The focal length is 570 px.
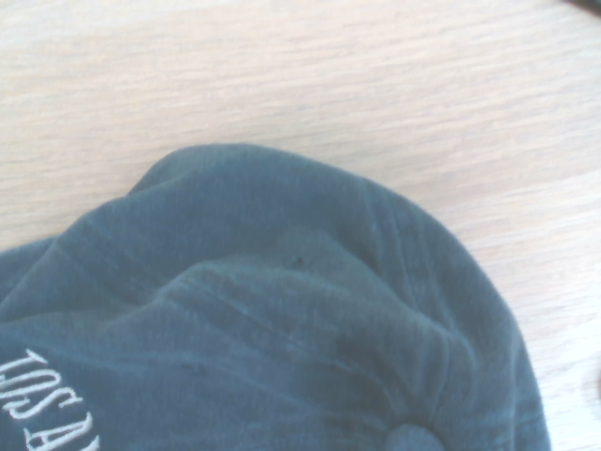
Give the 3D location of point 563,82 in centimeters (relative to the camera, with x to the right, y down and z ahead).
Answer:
(10.2, -5.4, 22.4)

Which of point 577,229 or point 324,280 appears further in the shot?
point 577,229

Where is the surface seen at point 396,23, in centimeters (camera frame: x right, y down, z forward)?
(3.7, -7.7, 22.5)

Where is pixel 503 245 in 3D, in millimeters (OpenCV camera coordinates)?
(77, 10, 218)

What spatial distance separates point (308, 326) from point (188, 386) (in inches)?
1.71

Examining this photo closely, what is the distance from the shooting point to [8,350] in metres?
0.163

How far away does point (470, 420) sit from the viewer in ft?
0.449

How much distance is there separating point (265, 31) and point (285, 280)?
116mm

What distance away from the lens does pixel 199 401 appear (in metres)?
0.164

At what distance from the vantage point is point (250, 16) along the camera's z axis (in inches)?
8.83

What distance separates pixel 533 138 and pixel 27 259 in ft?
0.631

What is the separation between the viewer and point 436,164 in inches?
8.65

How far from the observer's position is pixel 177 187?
18.1 centimetres

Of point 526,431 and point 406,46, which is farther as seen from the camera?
point 406,46

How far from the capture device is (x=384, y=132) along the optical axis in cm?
22.1

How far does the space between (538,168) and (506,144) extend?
0.60 inches

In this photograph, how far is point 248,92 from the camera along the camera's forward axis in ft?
0.725

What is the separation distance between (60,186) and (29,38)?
0.195ft

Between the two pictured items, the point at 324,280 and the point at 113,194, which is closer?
the point at 324,280

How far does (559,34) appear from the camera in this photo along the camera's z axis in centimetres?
22.6

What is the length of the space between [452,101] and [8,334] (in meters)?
0.172
